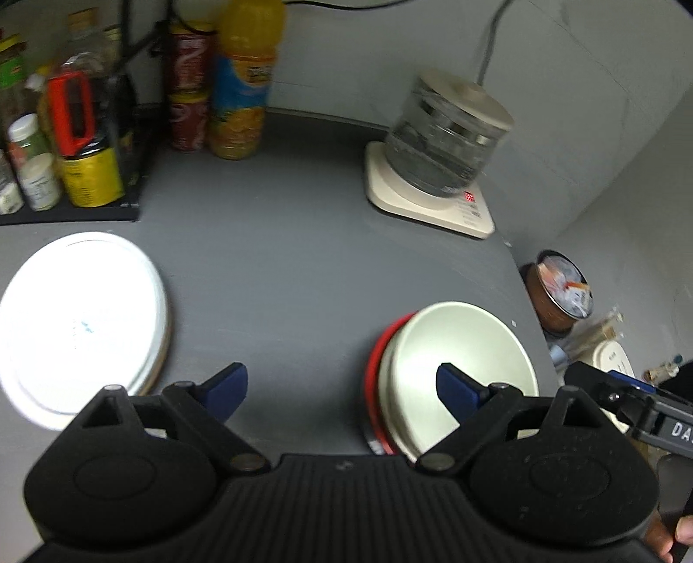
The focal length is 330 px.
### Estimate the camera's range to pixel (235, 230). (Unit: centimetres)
~37 centimeters

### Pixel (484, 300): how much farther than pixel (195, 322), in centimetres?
~14 centimeters

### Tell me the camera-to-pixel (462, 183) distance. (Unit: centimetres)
~42 centimeters

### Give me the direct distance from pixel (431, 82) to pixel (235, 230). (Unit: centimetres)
~30 centimeters

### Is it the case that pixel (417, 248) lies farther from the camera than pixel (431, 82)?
Yes

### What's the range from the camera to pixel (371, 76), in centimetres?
~44 centimeters

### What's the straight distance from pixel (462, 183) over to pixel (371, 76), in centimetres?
~22 centimeters

